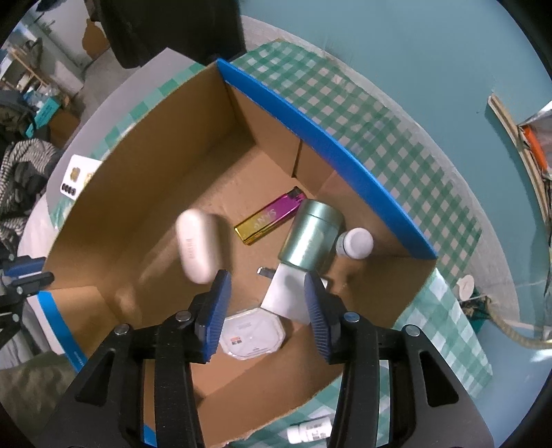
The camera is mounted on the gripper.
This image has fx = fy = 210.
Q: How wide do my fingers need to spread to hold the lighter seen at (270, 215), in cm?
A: That'd be about 2.5 centimeters.
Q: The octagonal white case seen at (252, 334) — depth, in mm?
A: Roughly 189 millimeters from the viewpoint.
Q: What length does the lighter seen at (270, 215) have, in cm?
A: 8.0 centimeters.
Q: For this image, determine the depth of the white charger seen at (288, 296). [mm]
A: It's about 186 millimeters away.
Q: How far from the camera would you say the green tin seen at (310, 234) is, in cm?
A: 18.4 centimeters from the camera.
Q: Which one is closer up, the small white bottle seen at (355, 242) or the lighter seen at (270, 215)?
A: the small white bottle
